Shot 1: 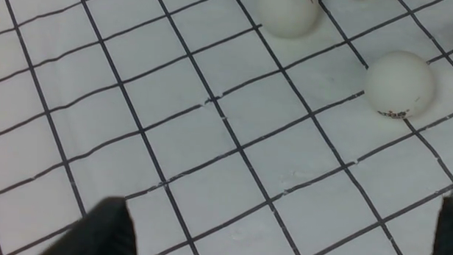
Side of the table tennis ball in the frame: right.
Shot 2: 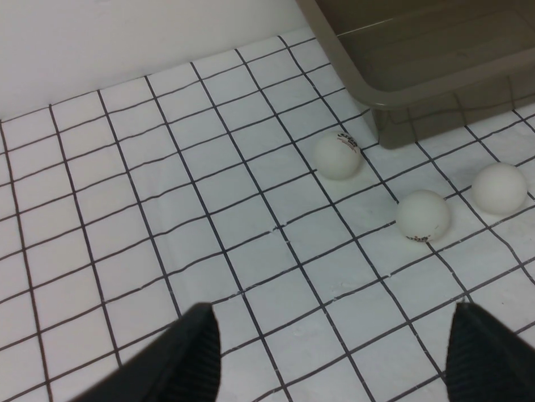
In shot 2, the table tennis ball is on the right.
